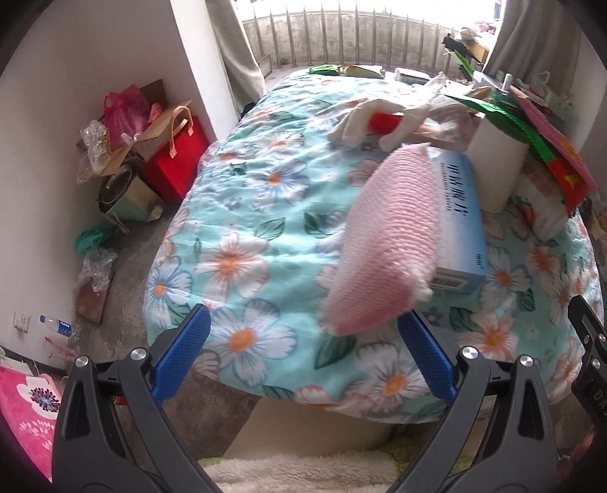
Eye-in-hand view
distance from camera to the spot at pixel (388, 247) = 3.5 inches
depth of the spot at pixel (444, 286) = 5.8 inches
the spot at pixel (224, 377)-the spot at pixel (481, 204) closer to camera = the spot at pixel (224, 377)
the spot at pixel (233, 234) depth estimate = 8.1 inches
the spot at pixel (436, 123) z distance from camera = 10.9 inches
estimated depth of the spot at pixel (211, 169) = 10.4 inches
